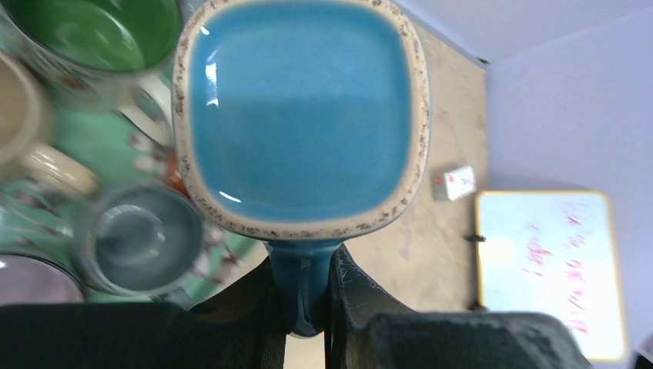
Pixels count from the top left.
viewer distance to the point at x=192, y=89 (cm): 8
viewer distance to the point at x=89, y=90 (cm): 23
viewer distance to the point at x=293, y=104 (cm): 8
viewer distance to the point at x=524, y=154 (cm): 84
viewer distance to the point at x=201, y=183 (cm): 8
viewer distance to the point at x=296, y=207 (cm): 8
